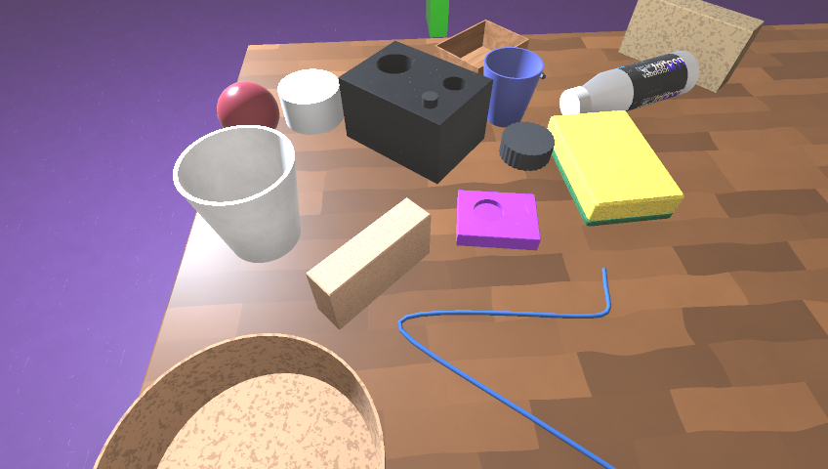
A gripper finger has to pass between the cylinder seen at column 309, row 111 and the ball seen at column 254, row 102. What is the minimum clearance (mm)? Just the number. 4
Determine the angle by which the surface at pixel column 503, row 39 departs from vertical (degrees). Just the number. 0
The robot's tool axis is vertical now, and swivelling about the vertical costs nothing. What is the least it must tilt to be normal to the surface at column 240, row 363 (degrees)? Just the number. 83
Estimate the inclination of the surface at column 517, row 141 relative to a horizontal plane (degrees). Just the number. 0
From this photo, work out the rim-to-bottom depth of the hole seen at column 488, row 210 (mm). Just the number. 5
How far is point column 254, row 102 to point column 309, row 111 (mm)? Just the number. 49
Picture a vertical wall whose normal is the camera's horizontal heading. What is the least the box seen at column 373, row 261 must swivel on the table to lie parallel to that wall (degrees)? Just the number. 46
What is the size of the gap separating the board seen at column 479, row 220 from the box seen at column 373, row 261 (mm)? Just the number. 23
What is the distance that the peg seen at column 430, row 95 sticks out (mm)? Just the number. 8
